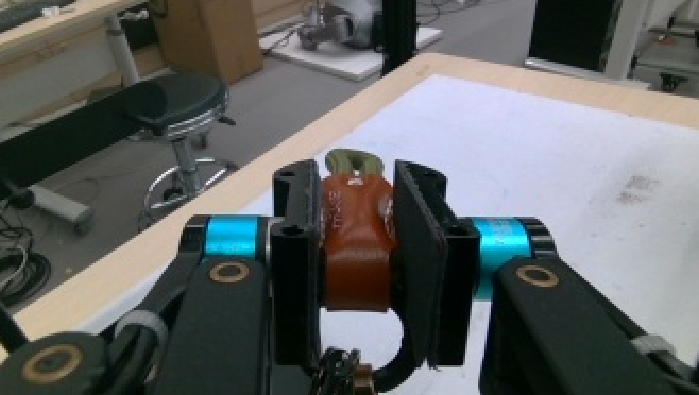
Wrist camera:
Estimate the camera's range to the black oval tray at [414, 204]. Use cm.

I can't answer that: there isn't a black oval tray in the photo.

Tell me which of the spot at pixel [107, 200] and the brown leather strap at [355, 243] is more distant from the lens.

the spot at pixel [107, 200]

